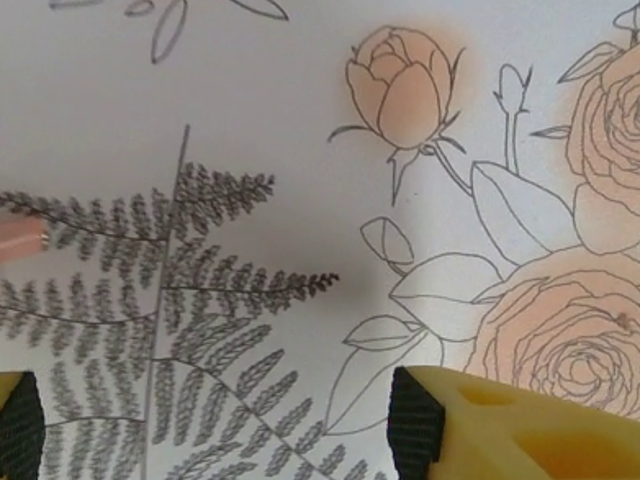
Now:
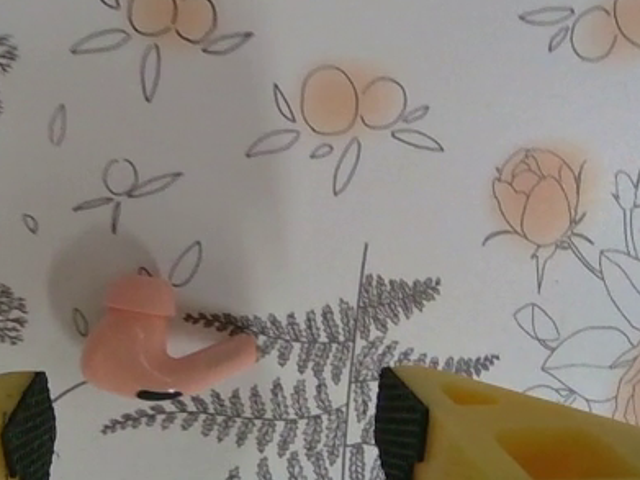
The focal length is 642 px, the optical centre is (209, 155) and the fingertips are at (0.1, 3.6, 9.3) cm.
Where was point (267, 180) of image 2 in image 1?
[74, 38]
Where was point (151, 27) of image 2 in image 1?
out of view
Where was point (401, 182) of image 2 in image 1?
[234, 55]
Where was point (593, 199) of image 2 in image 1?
[470, 96]
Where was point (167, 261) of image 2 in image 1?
out of view
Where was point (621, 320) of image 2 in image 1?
[490, 248]
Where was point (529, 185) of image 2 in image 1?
[391, 73]
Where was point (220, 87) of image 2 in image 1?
out of view
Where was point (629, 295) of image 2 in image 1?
[503, 219]
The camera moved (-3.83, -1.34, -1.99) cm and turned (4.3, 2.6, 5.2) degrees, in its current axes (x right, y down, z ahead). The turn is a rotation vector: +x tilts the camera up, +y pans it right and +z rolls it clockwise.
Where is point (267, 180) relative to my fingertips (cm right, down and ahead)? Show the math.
Match in image 1: (74, 38)
Lens distortion: small
Without the rotation = (74, 38) rotated by (-4.3, -2.6, -5.2) degrees = (37, 100)
Shift in x = 37 - 267 = -230 px
Pixels from centre = 37 - 209 = -172 px
Depth = (focal length · move right - pixels from centre · move ahead) / shift = (642 · (-3.83) - (-172) · (-1.99)) / (-230) = (-2458.86 - 342.28) / (-230) = -2801.14 / (-230) = 12.2 cm
Right of the camera = (x - centre x) · depth / focal length = (267 - 209) · 12.2 / 642 = 1.1 cm
Down from the camera = (y - centre y) · depth / focal length = (180 - 155) · 12.2 / 642 = 0.5 cm
Offset = (right, down, depth) - fingertips = (1.1, 0.5, 12.2) - (0.1, 3.6, 9.3) = (1.0, -3.1, 2.9) cm
If I closed now, would that point be between the fingertips? no
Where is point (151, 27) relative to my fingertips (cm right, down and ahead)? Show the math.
Match in image 1: out of view, so can't triangulate
Depth ≈ 11.9 cm
Right of the camera = (x - centre x) · depth / focal length = (151 - 209) · 11.9 / 642 = -1.1 cm
Down from the camera = (y - centre y) · depth / focal length = (27 - 155) · 11.9 / 642 = -2.4 cm
Offset = (right, down, depth) - fingertips = (-1.1, -2.4, 11.9) - (0.1, 3.6, 9.3) = (-1.2, -6.0, 2.6) cm
If I closed now, would that point be between the fingertips? no
